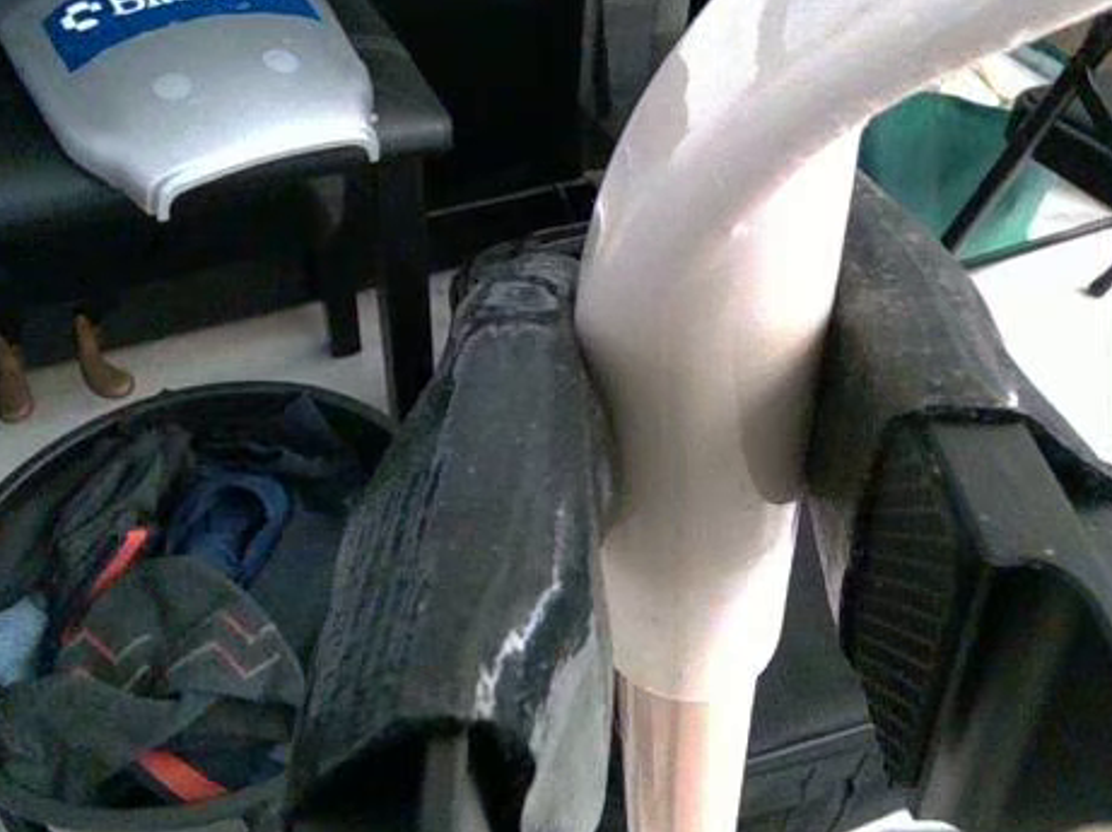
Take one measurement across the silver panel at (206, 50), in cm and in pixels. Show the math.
Physical size ≈ 17.1 cm
Endpoints: (35, 101), (336, 12)
Apparent size = √((336 − 35)² + (101 − 12)²) = 314 px
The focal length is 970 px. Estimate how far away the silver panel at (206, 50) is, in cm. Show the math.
Depth = focal length × physical size / apparent size = 970 × 17.1 / 314 = 52.8 cm
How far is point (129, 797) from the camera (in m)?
0.472
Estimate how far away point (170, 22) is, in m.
0.525
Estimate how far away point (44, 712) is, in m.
0.474
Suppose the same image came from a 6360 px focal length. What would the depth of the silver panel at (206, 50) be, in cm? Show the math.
Depth = focal length × physical size / apparent size = 6360 × 17.1 / 314 = 346.4 cm
